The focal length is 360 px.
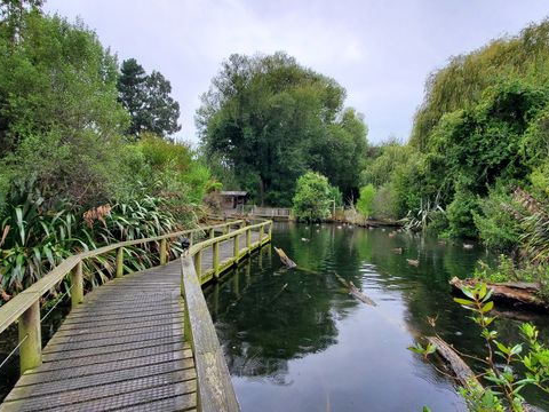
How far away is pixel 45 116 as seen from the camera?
6921 mm

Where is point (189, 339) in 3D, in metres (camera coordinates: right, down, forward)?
(-0.91, 1.43, 3.87)

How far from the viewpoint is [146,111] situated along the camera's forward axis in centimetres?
4590

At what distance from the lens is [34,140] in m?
6.48

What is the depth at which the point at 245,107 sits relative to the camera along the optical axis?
3868 centimetres

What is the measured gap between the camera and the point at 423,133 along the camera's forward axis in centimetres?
2495

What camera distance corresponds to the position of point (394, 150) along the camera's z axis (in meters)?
33.0

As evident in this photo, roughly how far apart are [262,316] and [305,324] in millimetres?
888

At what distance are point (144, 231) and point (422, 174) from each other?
1960 cm

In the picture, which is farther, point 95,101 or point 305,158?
point 305,158

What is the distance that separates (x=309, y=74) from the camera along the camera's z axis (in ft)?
139

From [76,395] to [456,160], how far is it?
21238mm

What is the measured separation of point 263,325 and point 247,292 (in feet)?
6.86

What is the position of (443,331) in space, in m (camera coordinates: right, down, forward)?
(2.97, 2.20, 6.28)

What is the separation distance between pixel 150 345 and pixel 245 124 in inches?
1419

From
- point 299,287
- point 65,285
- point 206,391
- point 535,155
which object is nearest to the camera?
point 206,391

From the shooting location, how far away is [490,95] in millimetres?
18147

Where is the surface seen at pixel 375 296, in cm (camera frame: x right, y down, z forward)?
(240, 215, 848)

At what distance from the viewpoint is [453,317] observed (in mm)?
6993

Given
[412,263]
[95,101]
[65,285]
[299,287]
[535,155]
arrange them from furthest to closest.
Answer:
[535,155] > [412,263] > [299,287] > [95,101] > [65,285]

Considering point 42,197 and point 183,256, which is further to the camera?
point 42,197

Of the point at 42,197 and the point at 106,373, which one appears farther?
the point at 42,197

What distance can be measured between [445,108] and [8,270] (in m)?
24.2
